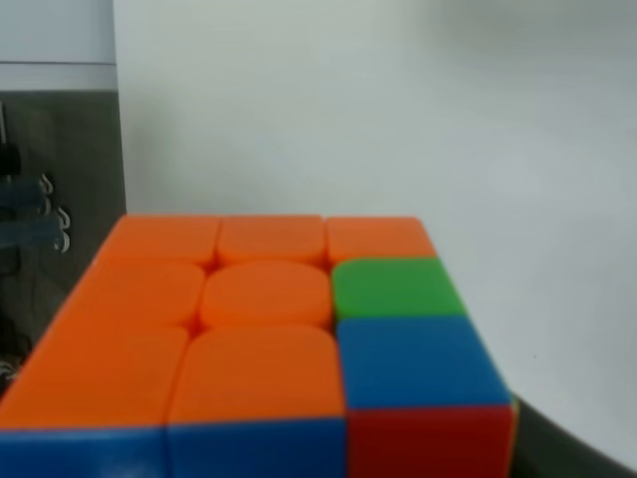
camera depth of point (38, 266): 238 centimetres
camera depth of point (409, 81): 38 centimetres
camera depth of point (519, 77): 32 centimetres
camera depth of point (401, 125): 39 centimetres
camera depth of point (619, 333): 30 centimetres
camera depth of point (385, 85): 40 centimetres
